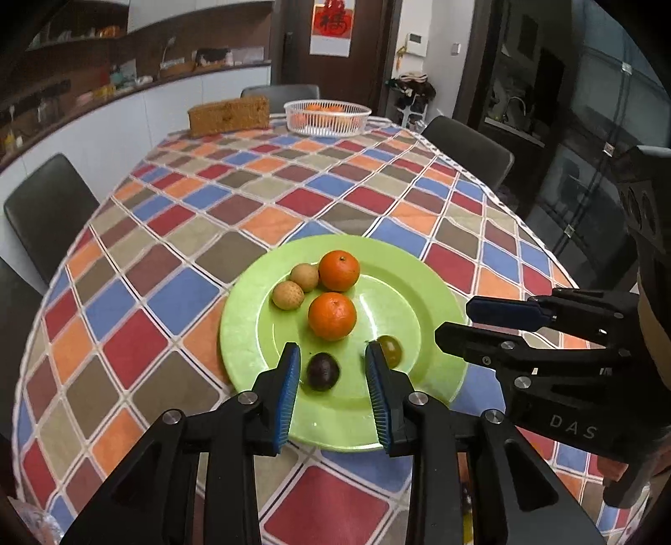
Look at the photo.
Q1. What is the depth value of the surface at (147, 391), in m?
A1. 0.170 meters

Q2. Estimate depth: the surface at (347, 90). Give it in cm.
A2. 180.7 centimeters

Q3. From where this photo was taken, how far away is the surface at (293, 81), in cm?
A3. 165.9 centimeters

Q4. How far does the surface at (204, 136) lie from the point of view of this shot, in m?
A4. 0.636 meters

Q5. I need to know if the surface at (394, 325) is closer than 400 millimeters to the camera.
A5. yes

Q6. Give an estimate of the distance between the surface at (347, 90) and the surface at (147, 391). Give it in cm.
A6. 246.4 centimeters

